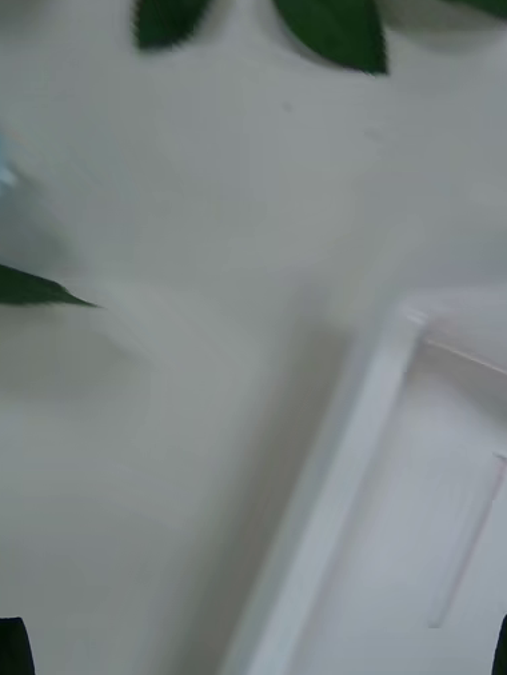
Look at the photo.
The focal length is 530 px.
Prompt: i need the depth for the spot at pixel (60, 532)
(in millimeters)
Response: Looks like 205 mm.

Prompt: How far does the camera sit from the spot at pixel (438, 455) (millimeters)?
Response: Maybe 210 mm.

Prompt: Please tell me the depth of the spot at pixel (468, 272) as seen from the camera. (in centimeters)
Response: Close to 21.4 cm.

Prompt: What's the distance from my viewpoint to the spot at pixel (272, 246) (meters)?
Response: 0.213 m, roughly.

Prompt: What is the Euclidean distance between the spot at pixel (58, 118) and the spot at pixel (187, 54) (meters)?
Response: It comes to 0.057 m.

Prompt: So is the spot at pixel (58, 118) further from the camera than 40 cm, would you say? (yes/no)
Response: no

